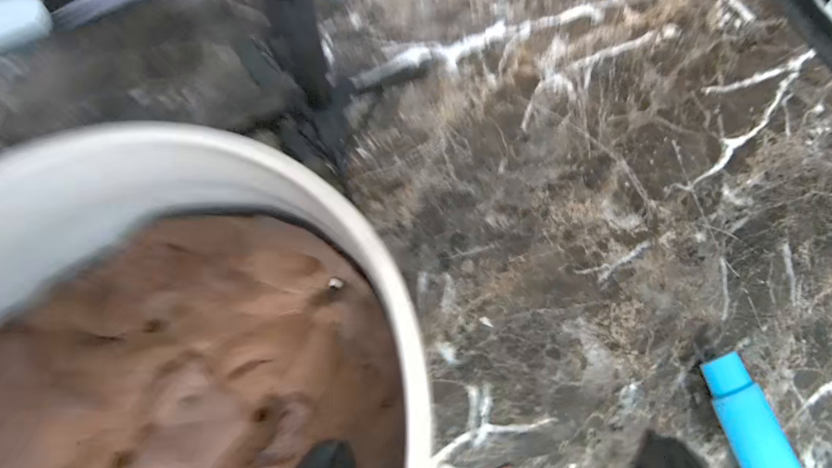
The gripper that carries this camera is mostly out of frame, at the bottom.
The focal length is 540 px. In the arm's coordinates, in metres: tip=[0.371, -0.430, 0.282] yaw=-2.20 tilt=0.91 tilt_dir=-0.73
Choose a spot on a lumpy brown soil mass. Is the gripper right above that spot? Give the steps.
Lumpy brown soil mass: at (134, 413)
Spot straight below the gripper: (445, 435)
Error right in the image ≈ -0.129 m
Error up in the image ≈ 0.010 m
Image right, in the arm's axes = (cos(yaw), sin(yaw)) = (cos(-2.20), sin(-2.20)) = (-0.589, -0.808)
Image up, in the arm's axes = (-sin(yaw), cos(yaw)) = (0.808, -0.589)
Move = error right × image right + error up × image up = -0.129 × (-0.589, -0.808) + 0.010 × (0.808, -0.589) = (0.084, 0.098) m
Goal = tip + move = (0.371, -0.430) + (0.084, 0.098) = (0.455, -0.332) m
Length of the move = √(0.084² + 0.098²) = 0.129 m
Lined up (within 0.02 m)? 0.129 ≥ 0.02, so no
